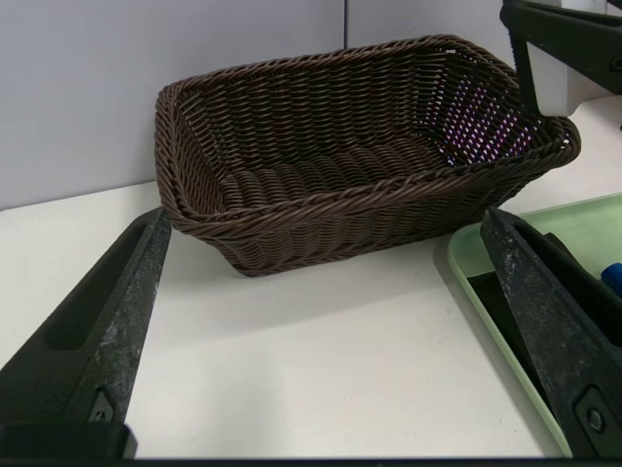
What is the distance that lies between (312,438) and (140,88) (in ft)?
1.064

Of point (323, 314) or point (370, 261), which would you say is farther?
point (370, 261)

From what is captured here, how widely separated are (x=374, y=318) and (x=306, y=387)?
2.88 inches

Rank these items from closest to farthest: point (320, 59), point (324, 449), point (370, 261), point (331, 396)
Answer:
point (324, 449), point (331, 396), point (370, 261), point (320, 59)

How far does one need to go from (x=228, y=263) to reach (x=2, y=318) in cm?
19.3

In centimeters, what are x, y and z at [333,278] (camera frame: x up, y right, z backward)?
(-3.7, 1.8, -34.6)

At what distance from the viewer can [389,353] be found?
0.979ft

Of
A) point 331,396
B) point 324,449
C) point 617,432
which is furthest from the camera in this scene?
point 331,396

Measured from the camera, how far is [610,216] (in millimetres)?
375

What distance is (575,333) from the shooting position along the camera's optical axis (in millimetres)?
82

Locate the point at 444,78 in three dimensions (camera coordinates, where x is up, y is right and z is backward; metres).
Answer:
(0.153, 0.132, -0.418)

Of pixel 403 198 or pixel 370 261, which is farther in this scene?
pixel 370 261

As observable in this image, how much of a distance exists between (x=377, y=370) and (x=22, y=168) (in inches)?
15.13

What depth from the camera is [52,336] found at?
73 millimetres

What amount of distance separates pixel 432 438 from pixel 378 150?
0.918 ft

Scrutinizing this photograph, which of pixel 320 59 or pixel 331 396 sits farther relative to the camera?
pixel 320 59

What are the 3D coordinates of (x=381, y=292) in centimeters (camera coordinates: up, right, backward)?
(-4.6, 5.6, -33.4)

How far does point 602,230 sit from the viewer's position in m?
0.365

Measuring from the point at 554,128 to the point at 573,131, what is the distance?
1.2cm

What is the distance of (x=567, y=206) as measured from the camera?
0.371 meters

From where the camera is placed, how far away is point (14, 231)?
0.403 meters

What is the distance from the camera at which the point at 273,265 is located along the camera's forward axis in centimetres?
33.7

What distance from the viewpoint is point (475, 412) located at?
0.882 feet
